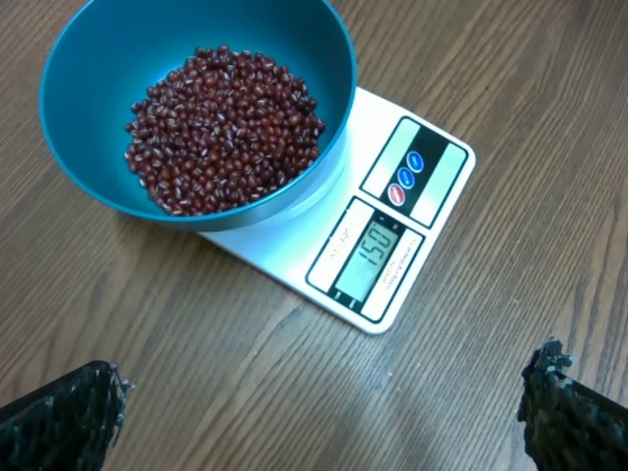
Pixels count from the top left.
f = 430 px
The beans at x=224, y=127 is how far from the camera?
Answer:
approx. 26.5 centimetres
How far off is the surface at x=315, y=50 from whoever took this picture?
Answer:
approx. 26.8 centimetres
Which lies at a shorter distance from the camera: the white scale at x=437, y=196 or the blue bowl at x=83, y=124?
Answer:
the blue bowl
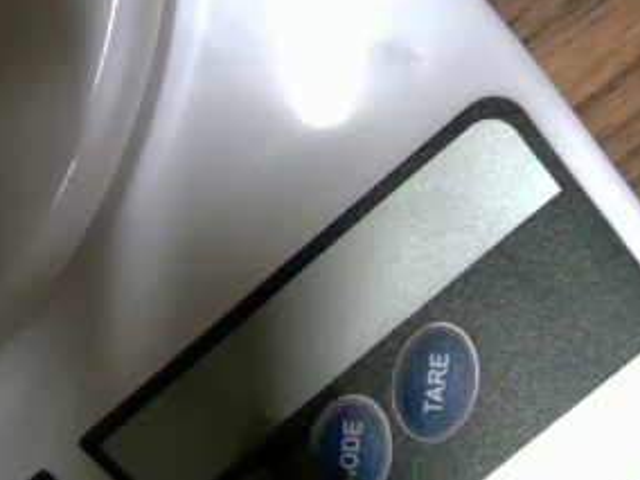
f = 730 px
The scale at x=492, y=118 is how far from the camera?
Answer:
approx. 9.0 centimetres
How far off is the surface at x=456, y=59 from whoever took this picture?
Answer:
approx. 8.9 centimetres
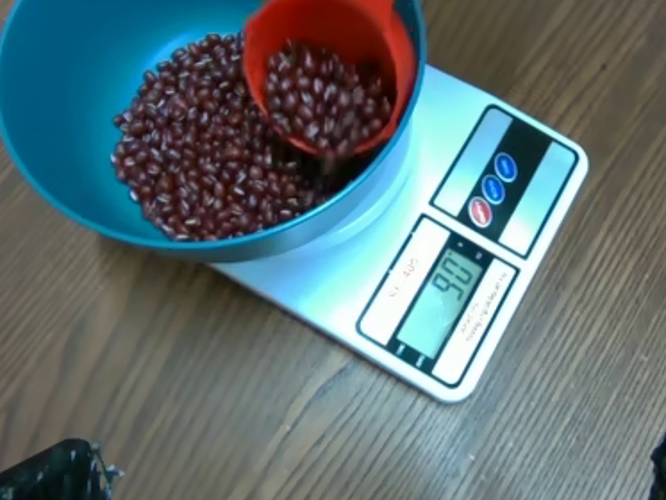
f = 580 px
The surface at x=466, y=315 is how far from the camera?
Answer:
approx. 27.0 centimetres
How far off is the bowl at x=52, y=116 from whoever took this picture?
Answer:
approx. 25.8 centimetres
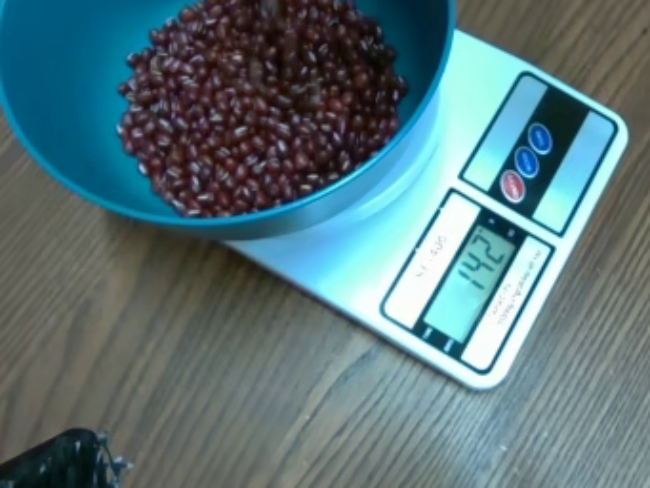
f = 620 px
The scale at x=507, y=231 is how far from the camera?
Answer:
approx. 27.5 centimetres
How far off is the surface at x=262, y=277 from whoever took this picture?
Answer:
approx. 30.5 centimetres
